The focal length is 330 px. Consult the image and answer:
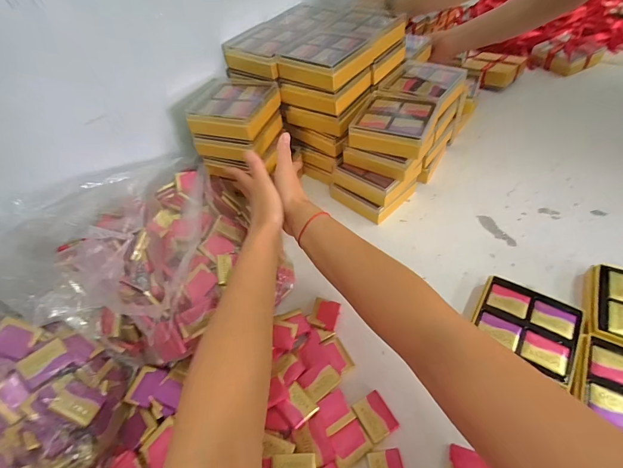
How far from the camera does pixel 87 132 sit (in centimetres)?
47.6

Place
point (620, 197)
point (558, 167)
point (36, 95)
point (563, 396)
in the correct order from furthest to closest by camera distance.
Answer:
point (558, 167) > point (620, 197) > point (36, 95) > point (563, 396)

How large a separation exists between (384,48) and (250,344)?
464mm

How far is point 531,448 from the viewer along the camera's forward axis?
0.192 metres

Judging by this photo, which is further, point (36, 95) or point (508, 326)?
point (36, 95)

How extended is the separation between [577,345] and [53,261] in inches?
22.88

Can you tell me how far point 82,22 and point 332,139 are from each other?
1.225 ft

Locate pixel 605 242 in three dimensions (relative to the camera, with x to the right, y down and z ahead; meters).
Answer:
(0.397, 0.012, 0.447)

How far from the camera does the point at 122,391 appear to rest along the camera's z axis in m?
0.363

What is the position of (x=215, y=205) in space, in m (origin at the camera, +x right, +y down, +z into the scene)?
(-0.140, -0.041, 0.481)

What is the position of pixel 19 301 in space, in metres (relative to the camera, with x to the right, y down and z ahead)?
(-0.298, 0.069, 0.338)

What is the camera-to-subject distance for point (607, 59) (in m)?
0.775

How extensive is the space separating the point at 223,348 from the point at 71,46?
17.69 inches

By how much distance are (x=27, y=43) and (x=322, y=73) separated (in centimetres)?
36.4

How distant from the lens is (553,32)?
33.19 inches

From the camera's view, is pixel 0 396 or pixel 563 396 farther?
pixel 0 396

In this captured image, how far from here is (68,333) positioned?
363mm

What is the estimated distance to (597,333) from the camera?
1.116 feet

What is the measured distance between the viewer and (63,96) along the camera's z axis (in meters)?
0.448

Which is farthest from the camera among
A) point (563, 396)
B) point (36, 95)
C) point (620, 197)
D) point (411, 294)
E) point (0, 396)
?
point (620, 197)

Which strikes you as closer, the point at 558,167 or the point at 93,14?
the point at 93,14

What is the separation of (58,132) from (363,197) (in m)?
0.437

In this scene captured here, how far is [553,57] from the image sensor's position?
29.93 inches
